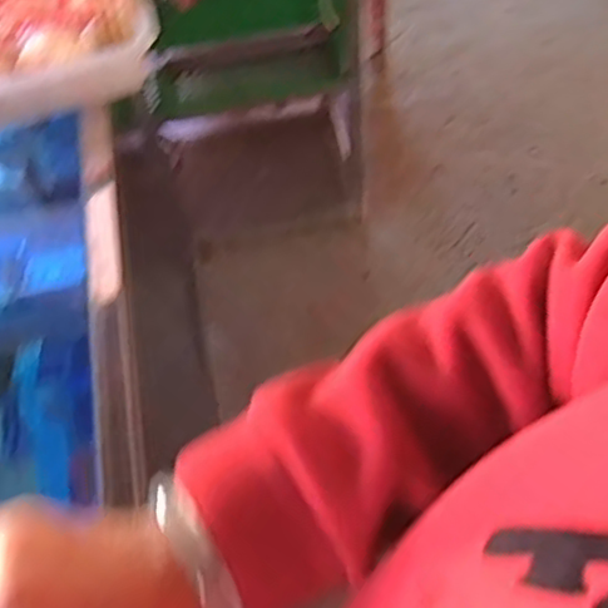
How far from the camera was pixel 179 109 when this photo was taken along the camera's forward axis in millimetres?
1296

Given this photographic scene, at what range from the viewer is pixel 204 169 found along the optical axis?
5.023ft

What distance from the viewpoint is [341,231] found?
1.62 m

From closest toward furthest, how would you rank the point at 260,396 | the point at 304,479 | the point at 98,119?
the point at 304,479 < the point at 260,396 < the point at 98,119

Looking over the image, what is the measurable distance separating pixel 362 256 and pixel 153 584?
136.8 centimetres

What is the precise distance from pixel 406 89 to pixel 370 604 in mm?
1602

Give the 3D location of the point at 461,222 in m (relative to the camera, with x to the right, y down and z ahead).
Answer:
(0.313, -0.165, 1.552)

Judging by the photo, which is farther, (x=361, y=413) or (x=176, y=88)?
(x=176, y=88)

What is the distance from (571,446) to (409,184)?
53.02 inches

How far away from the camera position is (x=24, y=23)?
0.70 m

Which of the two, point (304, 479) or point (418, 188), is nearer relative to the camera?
point (304, 479)

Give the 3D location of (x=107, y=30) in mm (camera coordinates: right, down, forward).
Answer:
(-189, -263, 728)

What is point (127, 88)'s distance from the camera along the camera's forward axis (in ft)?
2.50

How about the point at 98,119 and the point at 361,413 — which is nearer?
the point at 361,413

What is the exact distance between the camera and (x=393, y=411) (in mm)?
317

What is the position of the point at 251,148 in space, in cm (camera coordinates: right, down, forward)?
(-10.7, -31.9, 157.5)

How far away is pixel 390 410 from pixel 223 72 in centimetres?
111.0

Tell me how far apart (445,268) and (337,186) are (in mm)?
283

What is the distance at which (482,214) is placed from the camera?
5.082ft

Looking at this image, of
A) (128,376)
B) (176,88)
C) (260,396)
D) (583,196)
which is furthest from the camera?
(583,196)

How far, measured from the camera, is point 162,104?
1.28m

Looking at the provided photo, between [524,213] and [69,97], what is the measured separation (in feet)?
3.41

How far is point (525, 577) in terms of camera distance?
22.8cm
